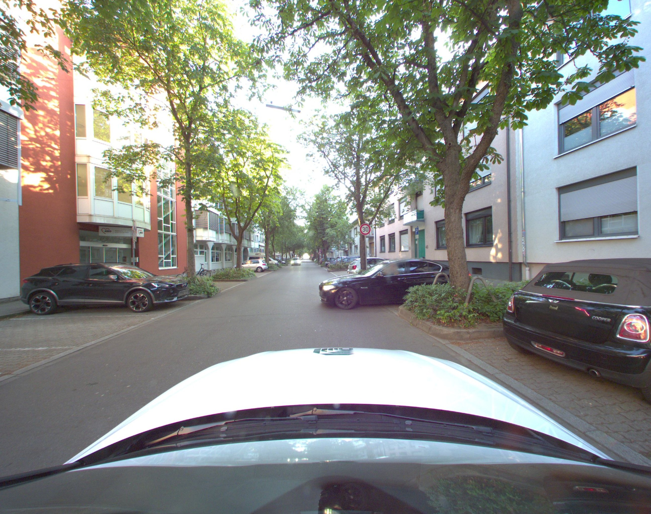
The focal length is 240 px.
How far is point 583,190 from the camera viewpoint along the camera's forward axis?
26.2ft

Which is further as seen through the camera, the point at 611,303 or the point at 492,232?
the point at 492,232

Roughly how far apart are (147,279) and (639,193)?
14.5 metres

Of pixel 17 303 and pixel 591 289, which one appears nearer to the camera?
pixel 591 289

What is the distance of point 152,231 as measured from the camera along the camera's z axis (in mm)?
17625

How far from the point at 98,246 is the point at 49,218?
10.7 feet

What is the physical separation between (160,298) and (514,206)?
14.1m

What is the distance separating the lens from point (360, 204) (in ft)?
43.9

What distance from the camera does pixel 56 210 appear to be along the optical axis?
35.5 ft

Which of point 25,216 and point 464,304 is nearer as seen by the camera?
point 464,304

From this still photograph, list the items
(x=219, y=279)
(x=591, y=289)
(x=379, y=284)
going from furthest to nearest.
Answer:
1. (x=219, y=279)
2. (x=379, y=284)
3. (x=591, y=289)

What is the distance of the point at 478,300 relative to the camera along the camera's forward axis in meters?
4.96

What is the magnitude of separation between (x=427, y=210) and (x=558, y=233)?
9562mm

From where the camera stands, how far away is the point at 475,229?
13846 millimetres

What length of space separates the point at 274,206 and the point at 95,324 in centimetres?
1471

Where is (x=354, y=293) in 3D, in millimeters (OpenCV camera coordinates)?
(724, 1104, 7288)

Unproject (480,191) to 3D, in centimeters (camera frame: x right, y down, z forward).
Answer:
(773, -324, 1257)

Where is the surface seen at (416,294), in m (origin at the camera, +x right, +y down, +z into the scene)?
(2.17, 0.95, 6.09)

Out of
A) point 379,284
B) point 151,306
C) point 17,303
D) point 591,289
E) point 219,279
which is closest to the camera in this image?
point 591,289

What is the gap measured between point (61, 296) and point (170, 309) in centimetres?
296

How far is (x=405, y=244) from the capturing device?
22543 mm

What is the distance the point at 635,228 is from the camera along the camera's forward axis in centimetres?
664

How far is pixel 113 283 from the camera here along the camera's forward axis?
7485mm
